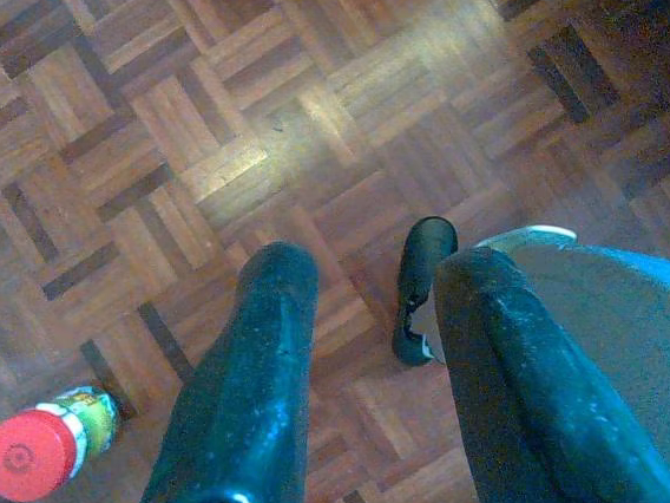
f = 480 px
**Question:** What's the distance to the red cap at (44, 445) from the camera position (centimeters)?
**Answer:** 56.8

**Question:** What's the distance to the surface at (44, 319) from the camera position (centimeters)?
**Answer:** 68.6

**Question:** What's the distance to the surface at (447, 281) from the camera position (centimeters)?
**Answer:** 9.7

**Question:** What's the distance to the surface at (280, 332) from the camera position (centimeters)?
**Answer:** 6.7

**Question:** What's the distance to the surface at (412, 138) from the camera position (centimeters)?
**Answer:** 64.9

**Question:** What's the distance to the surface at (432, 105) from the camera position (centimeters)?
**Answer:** 64.7

